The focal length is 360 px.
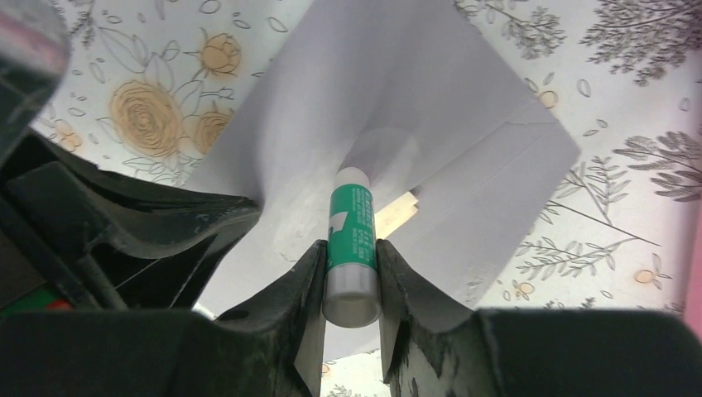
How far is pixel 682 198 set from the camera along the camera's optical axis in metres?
0.160

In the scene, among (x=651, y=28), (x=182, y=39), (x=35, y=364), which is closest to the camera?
(x=35, y=364)

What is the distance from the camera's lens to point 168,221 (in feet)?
0.393

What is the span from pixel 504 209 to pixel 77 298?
0.547ft

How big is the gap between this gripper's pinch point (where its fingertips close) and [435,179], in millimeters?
55

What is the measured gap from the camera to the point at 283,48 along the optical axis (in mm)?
158

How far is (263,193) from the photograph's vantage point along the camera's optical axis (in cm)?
19.1

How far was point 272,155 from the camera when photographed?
18.1 centimetres

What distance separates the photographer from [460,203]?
0.581ft

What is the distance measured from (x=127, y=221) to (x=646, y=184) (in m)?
0.203

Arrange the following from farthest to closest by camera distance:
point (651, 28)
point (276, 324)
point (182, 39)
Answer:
point (182, 39) > point (651, 28) > point (276, 324)

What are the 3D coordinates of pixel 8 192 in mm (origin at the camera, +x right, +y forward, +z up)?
(-68, 70, 2)

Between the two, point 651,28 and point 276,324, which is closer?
point 276,324

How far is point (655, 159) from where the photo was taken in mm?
155

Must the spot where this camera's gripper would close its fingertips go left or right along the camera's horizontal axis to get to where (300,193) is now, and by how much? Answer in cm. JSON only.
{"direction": "left", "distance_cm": 2.7}

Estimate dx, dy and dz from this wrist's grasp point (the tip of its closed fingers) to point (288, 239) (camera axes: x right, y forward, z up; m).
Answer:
(-0.036, 0.052, -0.002)

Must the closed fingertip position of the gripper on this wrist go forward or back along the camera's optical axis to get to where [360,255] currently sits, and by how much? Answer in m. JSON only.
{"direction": "back", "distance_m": 0.025}

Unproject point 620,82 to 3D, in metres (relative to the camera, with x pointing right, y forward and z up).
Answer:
(0.108, 0.144, 0.049)

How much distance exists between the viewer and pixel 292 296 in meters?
0.085

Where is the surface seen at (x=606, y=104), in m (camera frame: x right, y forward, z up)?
(0.106, 0.148, 0.041)

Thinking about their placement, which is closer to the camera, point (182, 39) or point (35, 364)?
point (35, 364)

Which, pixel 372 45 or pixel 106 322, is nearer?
pixel 106 322

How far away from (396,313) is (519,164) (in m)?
0.113

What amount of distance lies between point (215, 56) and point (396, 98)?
3.35 inches

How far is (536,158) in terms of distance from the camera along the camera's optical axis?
162 mm

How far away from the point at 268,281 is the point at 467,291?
0.381ft

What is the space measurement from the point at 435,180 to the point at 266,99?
0.292 ft
